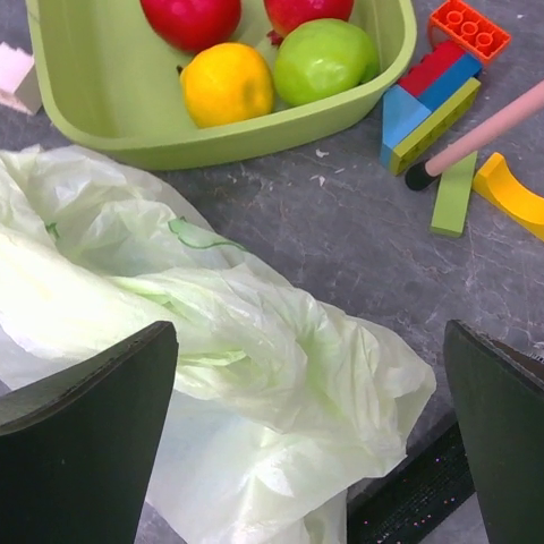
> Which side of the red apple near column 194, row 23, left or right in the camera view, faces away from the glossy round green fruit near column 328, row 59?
left
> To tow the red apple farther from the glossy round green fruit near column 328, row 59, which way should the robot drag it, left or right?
left
